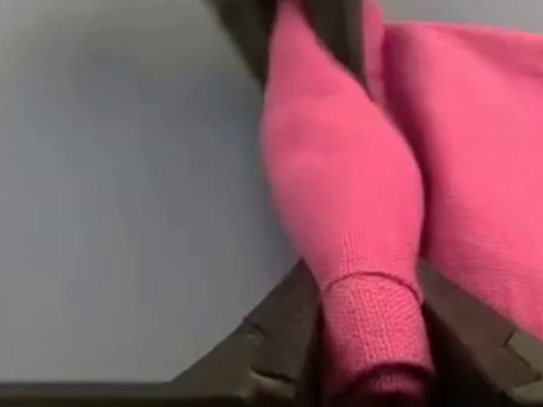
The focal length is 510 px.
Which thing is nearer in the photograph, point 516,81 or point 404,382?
point 404,382

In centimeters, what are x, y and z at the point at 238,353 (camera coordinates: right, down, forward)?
(-0.4, 1.9, 6.5)

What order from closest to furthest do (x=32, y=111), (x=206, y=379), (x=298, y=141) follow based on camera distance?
(x=206, y=379)
(x=298, y=141)
(x=32, y=111)

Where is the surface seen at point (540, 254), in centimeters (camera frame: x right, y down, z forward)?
(6.7, 1.3, 12.2)

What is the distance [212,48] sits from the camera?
16.5 centimetres

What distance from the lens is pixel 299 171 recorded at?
10.5 cm

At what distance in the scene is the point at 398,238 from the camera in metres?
0.09

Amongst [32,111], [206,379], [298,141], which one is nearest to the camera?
[206,379]

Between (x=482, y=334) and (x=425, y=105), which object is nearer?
(x=482, y=334)

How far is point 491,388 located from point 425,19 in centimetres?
13.9

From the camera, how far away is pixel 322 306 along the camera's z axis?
0.08 meters

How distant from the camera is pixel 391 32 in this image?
0.15 meters

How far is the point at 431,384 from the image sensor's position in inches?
3.08

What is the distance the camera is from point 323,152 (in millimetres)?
105

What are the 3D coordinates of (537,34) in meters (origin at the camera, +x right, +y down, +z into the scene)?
(0.087, -0.056, 0.159)

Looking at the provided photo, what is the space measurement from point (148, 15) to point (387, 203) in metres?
0.12

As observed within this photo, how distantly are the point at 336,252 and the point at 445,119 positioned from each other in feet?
0.22

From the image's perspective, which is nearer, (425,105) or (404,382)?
(404,382)

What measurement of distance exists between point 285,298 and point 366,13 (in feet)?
0.32

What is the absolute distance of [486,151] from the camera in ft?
0.44

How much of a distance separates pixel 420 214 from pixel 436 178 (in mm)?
24

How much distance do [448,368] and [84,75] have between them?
13.9 centimetres

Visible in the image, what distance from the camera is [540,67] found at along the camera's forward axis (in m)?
0.15
